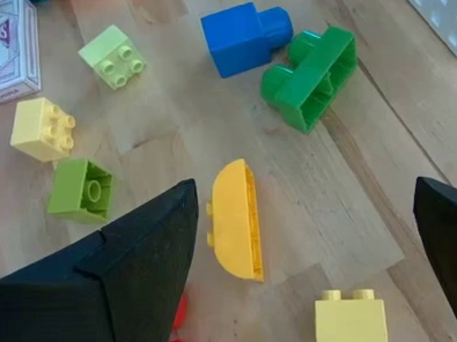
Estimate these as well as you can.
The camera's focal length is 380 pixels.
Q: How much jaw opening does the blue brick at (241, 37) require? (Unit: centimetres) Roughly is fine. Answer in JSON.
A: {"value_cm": 6}
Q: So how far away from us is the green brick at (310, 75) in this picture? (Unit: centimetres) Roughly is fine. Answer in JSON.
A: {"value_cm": 23}
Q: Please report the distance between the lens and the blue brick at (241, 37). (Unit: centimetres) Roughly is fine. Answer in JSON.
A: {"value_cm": 25}
